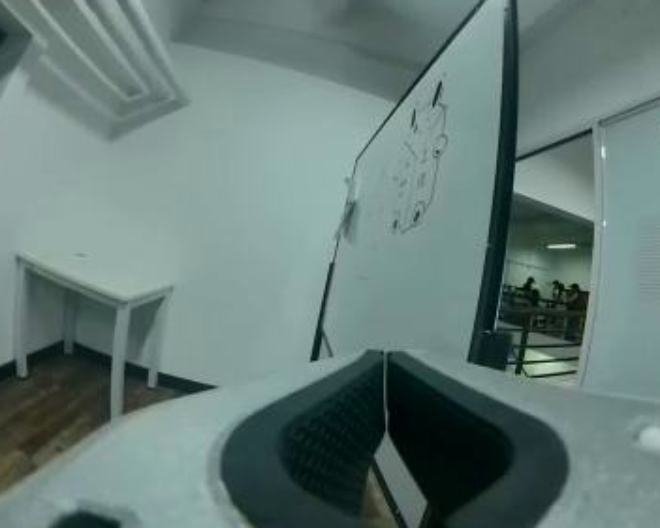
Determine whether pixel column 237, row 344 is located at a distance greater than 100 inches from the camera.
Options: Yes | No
No
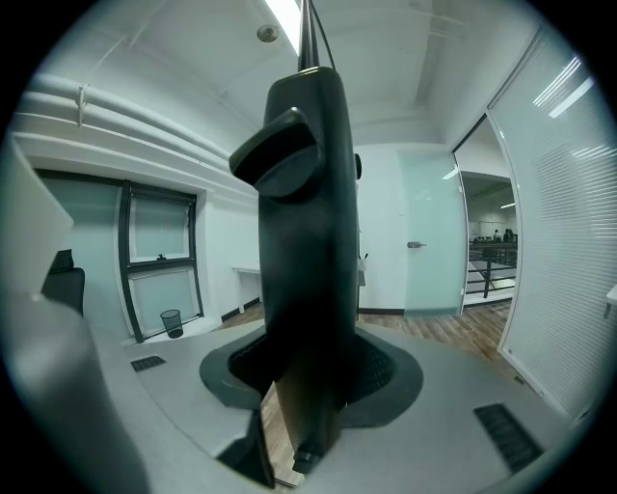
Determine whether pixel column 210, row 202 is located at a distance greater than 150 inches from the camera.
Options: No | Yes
No
